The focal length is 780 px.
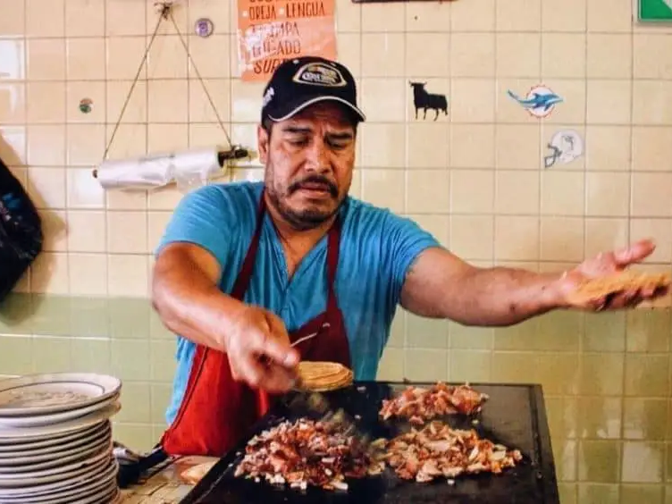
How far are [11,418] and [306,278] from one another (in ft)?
2.51

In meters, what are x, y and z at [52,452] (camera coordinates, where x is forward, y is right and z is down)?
(1.14, -0.41, 0.29)

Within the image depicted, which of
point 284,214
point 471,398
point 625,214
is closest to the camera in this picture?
point 471,398

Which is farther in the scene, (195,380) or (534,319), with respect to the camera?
(534,319)

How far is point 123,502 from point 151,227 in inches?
58.7

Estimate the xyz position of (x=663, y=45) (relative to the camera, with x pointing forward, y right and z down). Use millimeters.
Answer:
(2424, 1020, -644)

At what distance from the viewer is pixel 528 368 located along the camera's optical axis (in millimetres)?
2508

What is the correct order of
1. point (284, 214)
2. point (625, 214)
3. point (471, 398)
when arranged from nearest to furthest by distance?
1. point (471, 398)
2. point (284, 214)
3. point (625, 214)

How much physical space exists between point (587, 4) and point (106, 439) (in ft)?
6.47

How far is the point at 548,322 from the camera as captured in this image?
98.1 inches

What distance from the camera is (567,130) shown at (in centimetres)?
245

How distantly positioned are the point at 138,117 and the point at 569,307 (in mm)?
1725

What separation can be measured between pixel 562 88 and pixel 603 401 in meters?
1.00

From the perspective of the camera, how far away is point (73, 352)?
2698 millimetres

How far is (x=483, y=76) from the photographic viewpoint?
246cm

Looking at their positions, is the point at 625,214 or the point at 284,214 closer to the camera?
the point at 284,214

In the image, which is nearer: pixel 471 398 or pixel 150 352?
pixel 471 398

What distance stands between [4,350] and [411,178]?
154 cm

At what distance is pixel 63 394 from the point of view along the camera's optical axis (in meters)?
1.28

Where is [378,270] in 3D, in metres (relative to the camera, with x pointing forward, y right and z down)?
(1.81, 0.10, 0.04)

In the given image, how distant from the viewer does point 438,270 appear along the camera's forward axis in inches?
68.9

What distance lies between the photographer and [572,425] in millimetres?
2509

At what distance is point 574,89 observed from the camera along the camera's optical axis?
2449 mm
